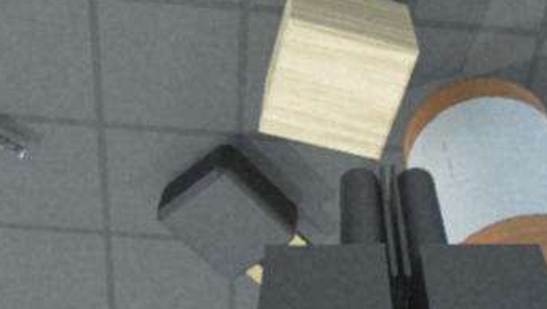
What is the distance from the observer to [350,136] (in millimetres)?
237

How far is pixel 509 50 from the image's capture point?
10.26 inches

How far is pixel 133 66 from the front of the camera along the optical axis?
0.897ft

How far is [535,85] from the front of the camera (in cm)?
26.7

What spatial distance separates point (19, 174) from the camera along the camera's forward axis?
30.3 cm

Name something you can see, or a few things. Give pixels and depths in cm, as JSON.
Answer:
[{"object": "plug", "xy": [228, 212], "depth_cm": 27.9}, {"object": "cube", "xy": [338, 69], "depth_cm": 22.4}]
